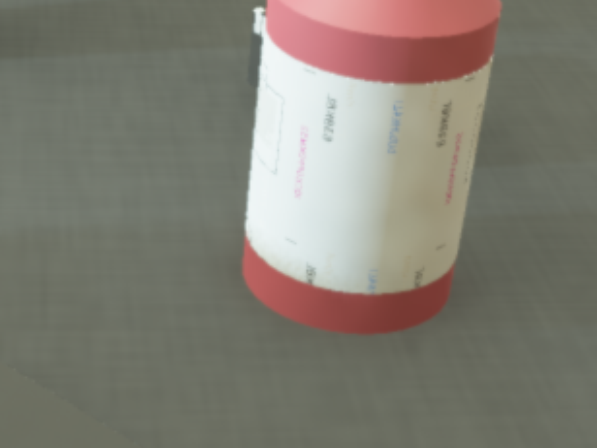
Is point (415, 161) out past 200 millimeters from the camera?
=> yes
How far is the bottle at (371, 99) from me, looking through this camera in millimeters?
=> 409
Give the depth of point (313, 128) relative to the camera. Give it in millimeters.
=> 419
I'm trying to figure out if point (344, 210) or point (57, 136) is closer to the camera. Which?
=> point (344, 210)
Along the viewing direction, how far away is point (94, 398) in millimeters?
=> 407
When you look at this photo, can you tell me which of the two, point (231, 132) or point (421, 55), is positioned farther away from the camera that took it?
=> point (231, 132)
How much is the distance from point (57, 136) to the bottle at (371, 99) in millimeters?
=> 174
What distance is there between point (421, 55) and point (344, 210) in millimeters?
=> 53
